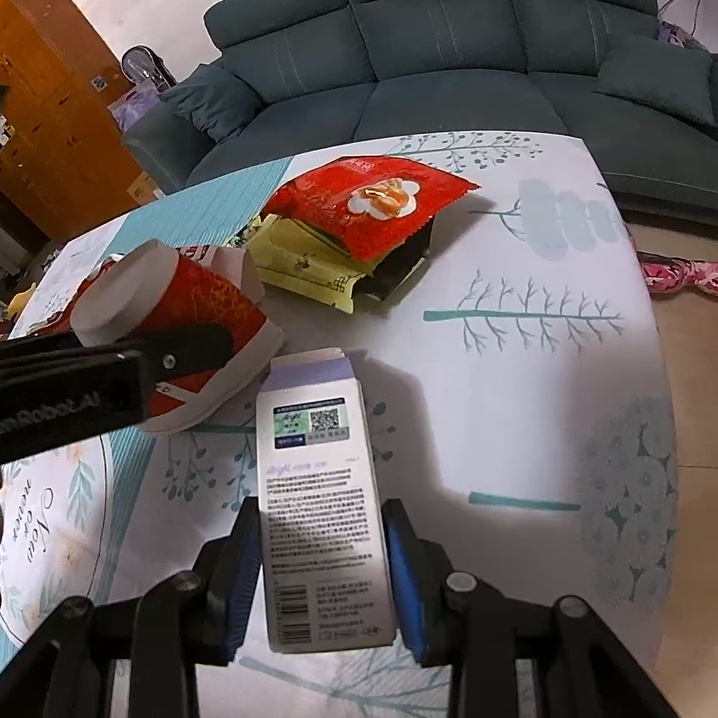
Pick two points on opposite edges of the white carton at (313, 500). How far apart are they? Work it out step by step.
True size: about 3.6 cm
Edge pixels: (259, 505), (377, 495)
Size in the image = sqrt((377 - 259)^2 + (505 - 495)^2) = 118 px
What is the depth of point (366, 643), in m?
0.09
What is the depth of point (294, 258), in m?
0.18
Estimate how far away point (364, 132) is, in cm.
85.3
